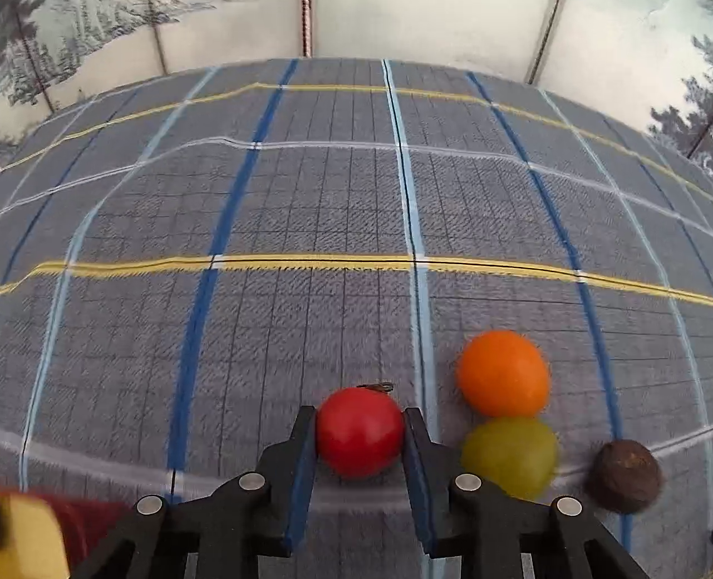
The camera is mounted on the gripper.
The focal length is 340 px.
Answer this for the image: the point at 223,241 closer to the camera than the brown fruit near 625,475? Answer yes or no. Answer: No.
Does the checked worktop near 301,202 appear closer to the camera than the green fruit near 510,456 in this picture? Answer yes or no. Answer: No.
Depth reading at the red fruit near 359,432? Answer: Approx. 95 mm.
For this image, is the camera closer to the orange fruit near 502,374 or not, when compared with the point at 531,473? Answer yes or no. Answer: No.
